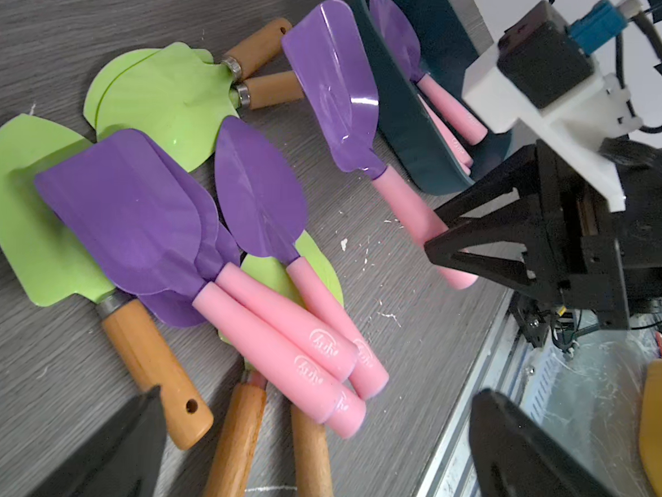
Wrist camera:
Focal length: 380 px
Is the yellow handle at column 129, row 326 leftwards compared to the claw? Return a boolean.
True
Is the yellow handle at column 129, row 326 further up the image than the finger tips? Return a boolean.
True.
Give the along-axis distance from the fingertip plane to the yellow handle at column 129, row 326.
8.9 centimeters.
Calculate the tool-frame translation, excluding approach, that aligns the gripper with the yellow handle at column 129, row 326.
Left by 9.6 centimeters, then down by 5.8 centimeters.
